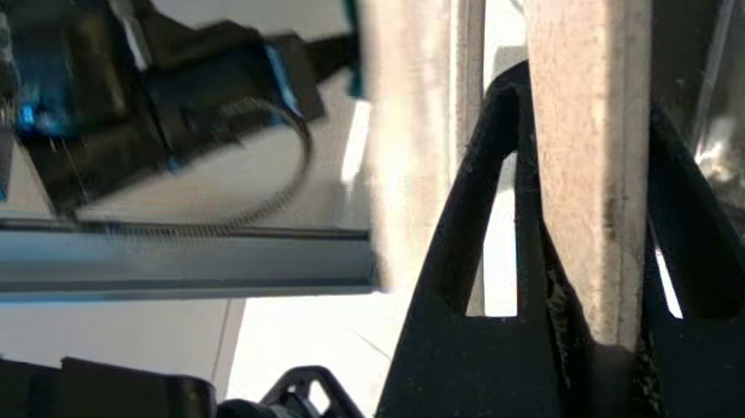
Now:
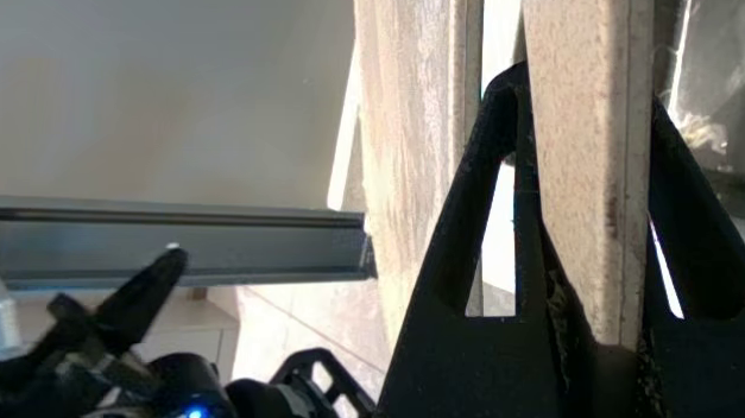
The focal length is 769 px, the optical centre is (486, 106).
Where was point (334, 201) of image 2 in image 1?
[340, 216]
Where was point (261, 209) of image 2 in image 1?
[265, 221]
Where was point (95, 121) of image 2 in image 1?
hidden
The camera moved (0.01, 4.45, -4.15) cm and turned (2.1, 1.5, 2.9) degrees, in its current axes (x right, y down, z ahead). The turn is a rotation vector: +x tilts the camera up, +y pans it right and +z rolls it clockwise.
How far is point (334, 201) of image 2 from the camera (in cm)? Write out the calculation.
Match in image 1: (340, 216)
Lens distortion: small
Without the rotation = (340, 216) rotated by (-2.1, -1.5, -2.9) degrees = (325, 253)
Shift in y = 253 − 201 = 52 px
Pixels from centre = 253 − 106 = 147 px
Depth = (focal length × move down − pixels from centre × move ahead) ÷ shift = (769 × 4.45 − 147 × (-4.15)) ÷ 52 = (3422.05 − (-610.05)) ÷ 52 = 4032.1 ÷ 52 = 77.5 cm
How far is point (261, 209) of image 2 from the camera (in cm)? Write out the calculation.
Match in image 1: (265, 221)
Lens distortion: small
Without the rotation = (265, 221) rotated by (-2.1, -1.5, -2.9) degrees = (248, 263)
Shift in y = 263 − 209 = 54 px
Pixels from centre = 263 − 106 = 157 px
Depth = (focal length × move down − pixels from centre × move ahead) ÷ shift = (769 × 4.45 − 157 × (-4.15)) ÷ 54 = (3422.05 − (-651.55)) ÷ 54 = 4073.6 ÷ 54 = 75.4 cm
